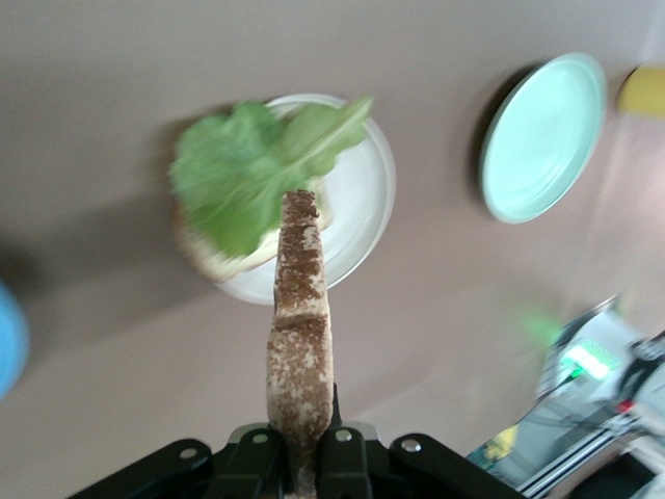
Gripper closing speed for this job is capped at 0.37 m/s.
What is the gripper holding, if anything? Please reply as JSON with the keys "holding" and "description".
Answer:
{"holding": true, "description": "a flat piece that looks like a slice of bread seen edge-on, with a mottled brown and cream surface"}
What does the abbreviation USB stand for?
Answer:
Universal Serial Bus
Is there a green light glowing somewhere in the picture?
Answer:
Yes, a green light is glowing on the equipment at the lower right.
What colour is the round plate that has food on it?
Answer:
The plate with food on it is white.
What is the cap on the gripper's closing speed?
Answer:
0.37 m/s
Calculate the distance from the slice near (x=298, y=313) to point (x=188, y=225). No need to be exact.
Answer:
214 mm
